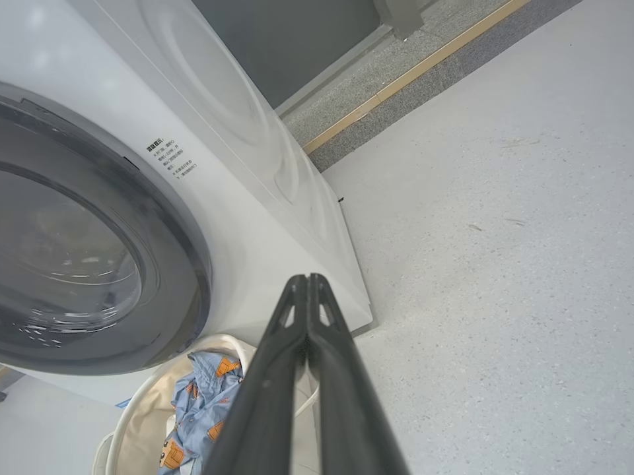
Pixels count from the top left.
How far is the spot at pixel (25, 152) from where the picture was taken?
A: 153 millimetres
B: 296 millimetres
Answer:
B
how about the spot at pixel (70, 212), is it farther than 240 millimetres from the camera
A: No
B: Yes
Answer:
B
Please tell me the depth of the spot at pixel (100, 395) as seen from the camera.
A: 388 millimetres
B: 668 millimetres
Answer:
B
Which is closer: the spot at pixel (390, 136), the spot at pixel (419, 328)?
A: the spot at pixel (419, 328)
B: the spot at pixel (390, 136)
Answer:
A
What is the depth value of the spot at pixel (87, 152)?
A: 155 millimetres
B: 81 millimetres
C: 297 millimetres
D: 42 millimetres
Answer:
C
